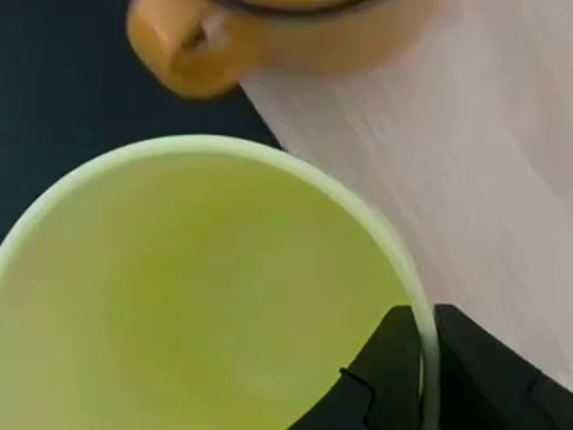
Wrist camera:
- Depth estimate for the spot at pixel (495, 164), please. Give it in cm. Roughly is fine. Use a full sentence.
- The spot at pixel (495, 164) sits 24 cm from the camera.
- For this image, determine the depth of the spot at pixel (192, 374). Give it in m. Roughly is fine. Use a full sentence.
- From where the picture was taken, the spot at pixel (192, 374) is about 0.16 m away.
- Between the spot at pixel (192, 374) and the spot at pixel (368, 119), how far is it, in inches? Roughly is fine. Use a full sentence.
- From the spot at pixel (368, 119) to the spot at pixel (192, 374) it is 6 in.
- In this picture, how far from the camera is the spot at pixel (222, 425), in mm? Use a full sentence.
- The spot at pixel (222, 425) appears at a camera distance of 154 mm.
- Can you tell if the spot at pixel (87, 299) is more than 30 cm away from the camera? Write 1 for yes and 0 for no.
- 0
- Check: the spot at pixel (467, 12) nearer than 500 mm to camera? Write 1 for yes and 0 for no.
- 1
